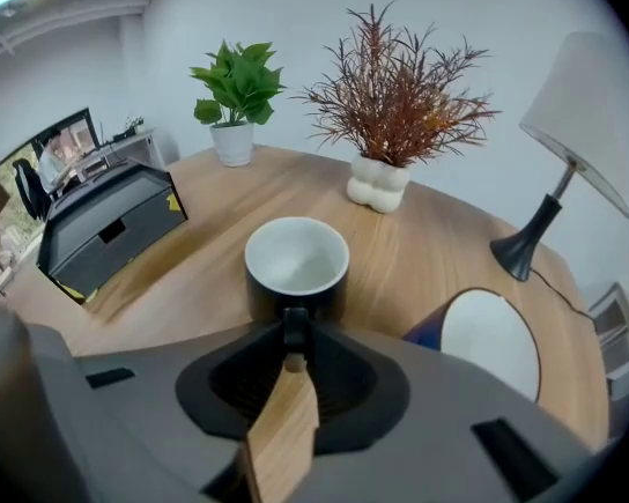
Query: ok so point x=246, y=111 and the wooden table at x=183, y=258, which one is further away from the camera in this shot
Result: Point x=246, y=111 is more distant.
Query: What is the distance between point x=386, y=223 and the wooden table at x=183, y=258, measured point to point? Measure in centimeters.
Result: roughly 29.4 centimeters
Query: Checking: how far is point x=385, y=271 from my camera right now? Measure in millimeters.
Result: Roughly 204 millimeters.
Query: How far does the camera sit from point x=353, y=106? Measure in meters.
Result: It's 0.195 meters away.
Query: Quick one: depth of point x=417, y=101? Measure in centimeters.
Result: Point x=417, y=101 sits about 14.9 centimeters away.
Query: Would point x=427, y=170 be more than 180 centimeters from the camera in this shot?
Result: No.
